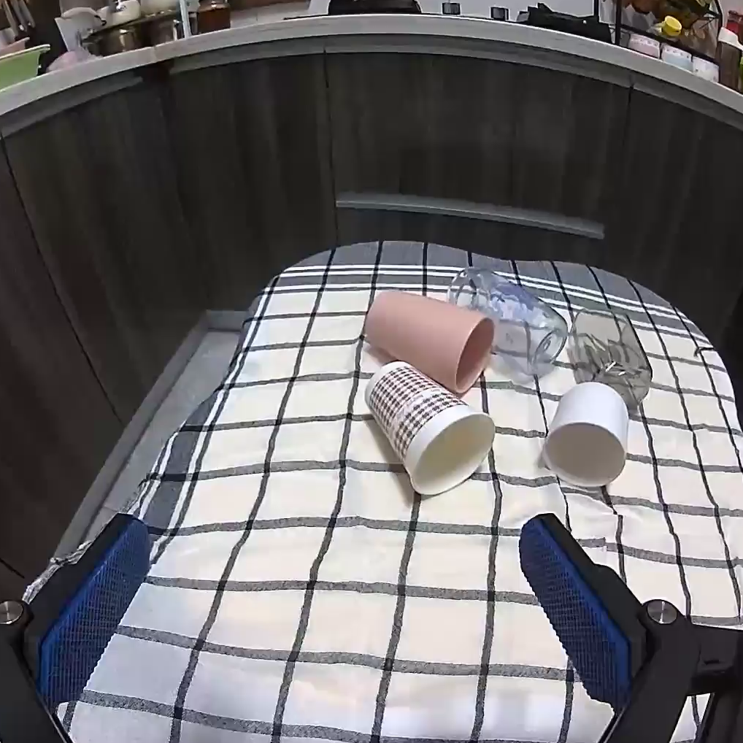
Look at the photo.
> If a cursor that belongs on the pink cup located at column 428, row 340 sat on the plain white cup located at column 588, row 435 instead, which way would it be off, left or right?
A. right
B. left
A. right
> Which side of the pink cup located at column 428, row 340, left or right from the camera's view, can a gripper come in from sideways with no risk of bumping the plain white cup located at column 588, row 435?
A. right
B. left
B. left
